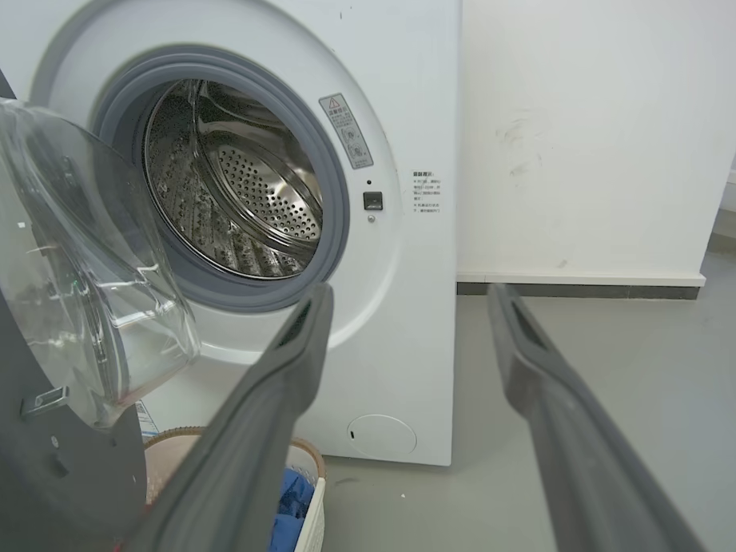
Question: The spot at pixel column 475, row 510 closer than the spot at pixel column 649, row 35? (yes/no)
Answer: Yes.

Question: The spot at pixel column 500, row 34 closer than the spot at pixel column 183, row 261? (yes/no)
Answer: No.

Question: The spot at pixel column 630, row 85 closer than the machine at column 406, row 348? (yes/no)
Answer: No.

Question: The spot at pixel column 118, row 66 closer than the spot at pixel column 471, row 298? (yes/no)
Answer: Yes.

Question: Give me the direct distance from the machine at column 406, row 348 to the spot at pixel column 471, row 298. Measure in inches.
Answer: 25.6

